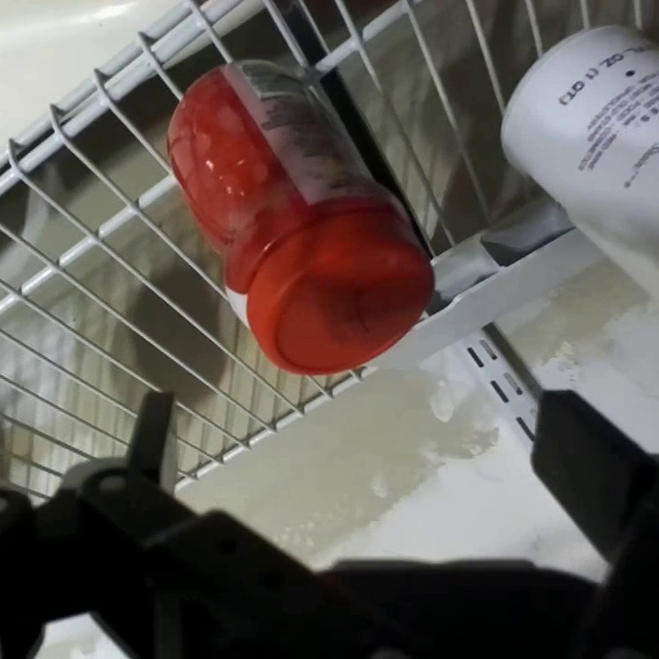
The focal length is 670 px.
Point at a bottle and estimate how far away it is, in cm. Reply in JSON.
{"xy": [304, 225], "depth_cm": 21.4}
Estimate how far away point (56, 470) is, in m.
0.467
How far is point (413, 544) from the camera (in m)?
0.464
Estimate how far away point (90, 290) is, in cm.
35.5
